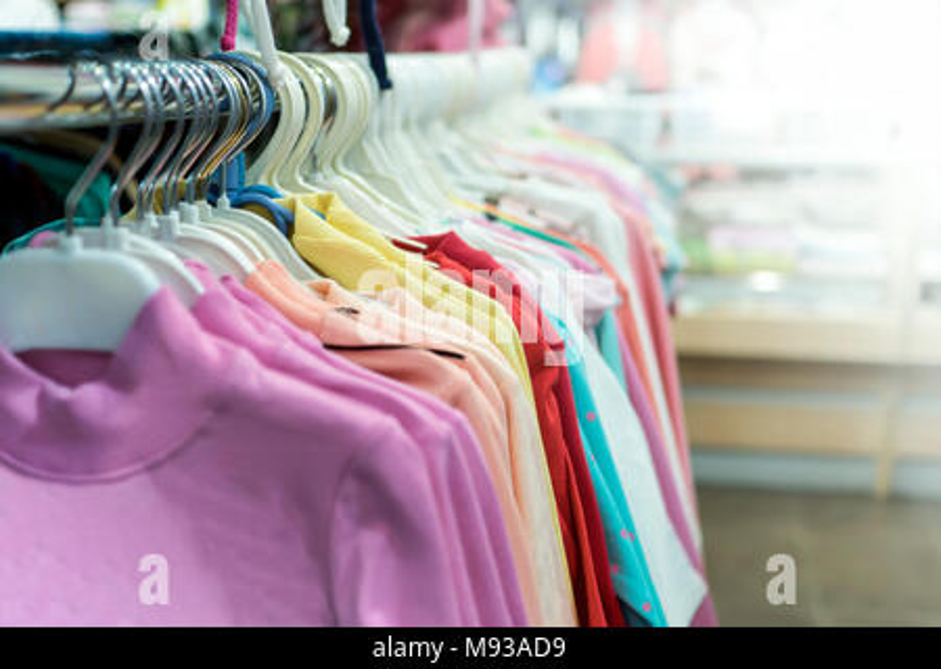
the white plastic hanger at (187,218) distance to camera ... 39.0 inches
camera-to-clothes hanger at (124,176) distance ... 35.6 inches
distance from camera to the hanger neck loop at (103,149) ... 34.2 inches
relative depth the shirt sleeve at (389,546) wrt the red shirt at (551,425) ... -8.2 inches
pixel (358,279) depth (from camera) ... 40.7 inches
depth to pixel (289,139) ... 44.1 inches
